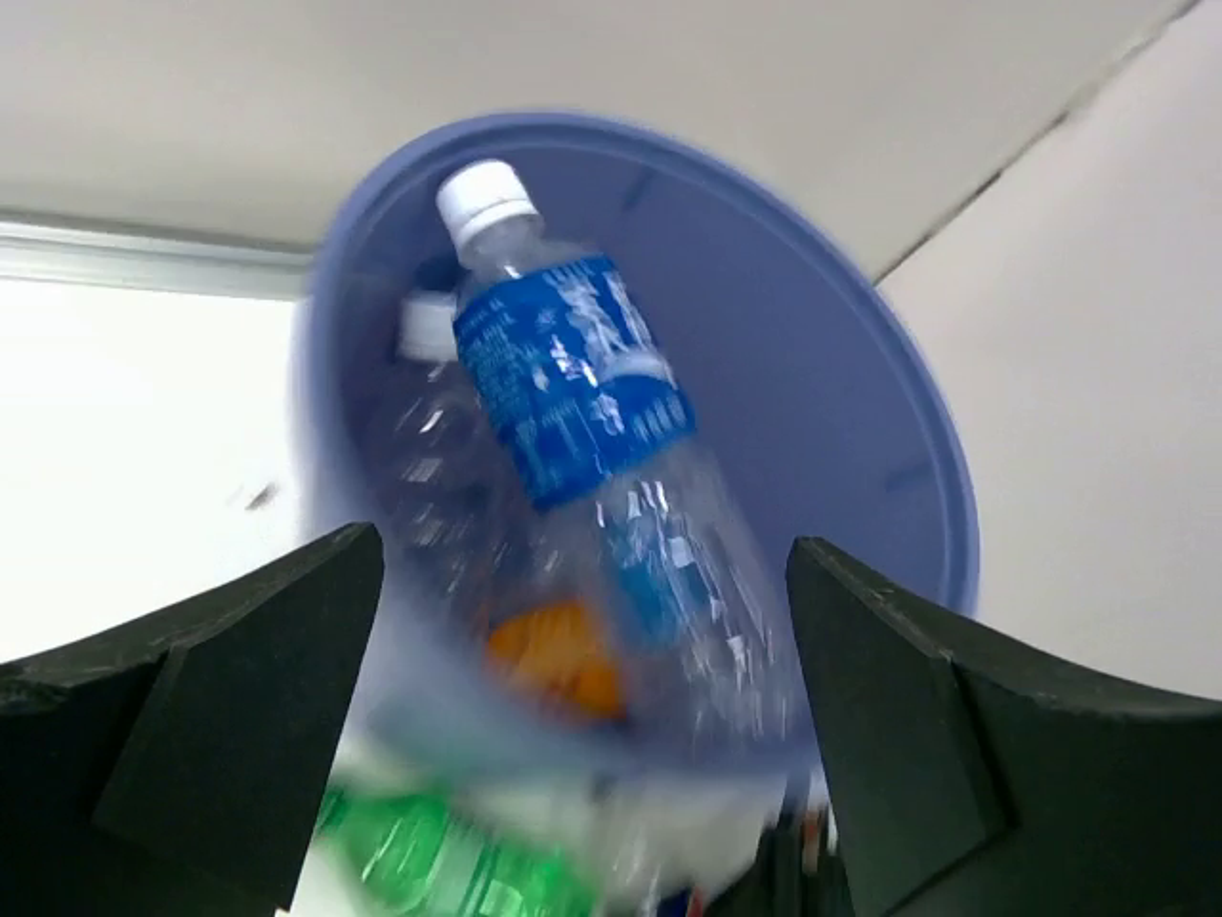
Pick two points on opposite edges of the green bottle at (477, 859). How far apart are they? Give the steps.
True span ≈ 12.2 cm
Edge pixels: (338, 848), (574, 867)
Span in pixels = √((574 − 338)² + (867 − 848)²) = 237 px
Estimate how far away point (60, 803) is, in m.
0.066
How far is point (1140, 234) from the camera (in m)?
0.530
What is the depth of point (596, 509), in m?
0.235
